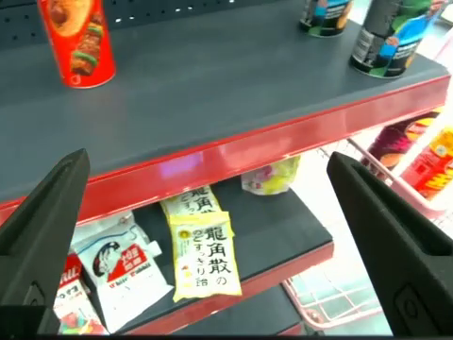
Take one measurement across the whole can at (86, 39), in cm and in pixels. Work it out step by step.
Physical size ≈ 6.1 cm
Opposite edges: (52, 46), (109, 35)
Size in pixels = sqrt((109 - 52)^2 + (46 - 35)^2) = 58 px
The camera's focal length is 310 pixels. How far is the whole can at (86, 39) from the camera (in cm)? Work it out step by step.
Distance from the camera = focal length * physical size / size in pixels = 310 * 6.1 / 58 = 32.6 cm
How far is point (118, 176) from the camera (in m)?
0.27
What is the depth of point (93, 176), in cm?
26.6
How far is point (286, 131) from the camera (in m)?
0.32
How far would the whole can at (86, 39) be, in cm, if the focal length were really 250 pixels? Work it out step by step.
Distance from the camera = focal length * physical size / size in pixels = 250 * 6.1 / 58 = 26.3 cm
